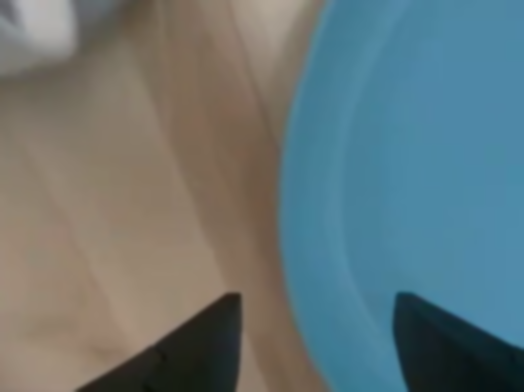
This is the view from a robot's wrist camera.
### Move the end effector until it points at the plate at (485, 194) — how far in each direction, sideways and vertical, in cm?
7.5 cm to the right, 1.0 cm up

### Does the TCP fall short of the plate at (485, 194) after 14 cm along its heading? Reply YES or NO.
NO

